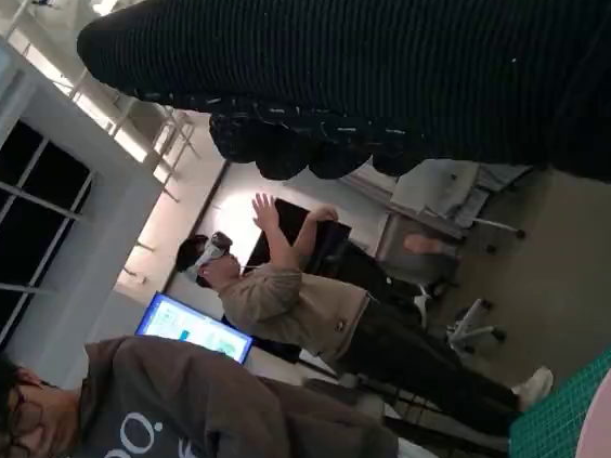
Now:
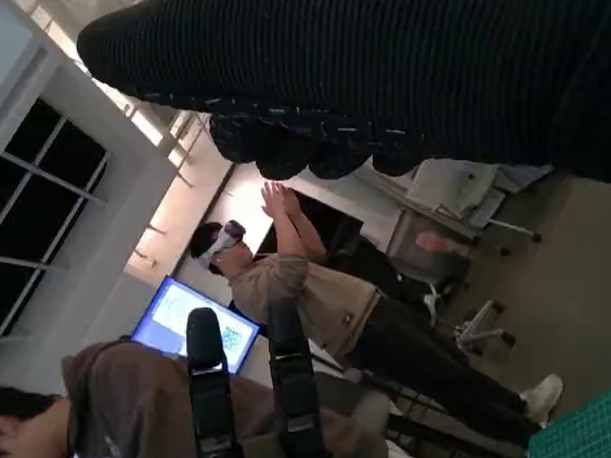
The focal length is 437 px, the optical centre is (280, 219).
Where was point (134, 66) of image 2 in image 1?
on the gripper
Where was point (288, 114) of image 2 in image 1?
on the gripper
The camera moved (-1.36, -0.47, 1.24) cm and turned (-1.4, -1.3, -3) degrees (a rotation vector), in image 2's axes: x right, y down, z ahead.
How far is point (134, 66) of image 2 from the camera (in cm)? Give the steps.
Same point in image 1: it moves with the camera, so can't triangulate
Depth by eye ≈ 8.8 cm
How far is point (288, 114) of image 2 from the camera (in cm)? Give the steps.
Same point in image 1: it moves with the camera, so can't triangulate
Depth by eye ≈ 8.3 cm
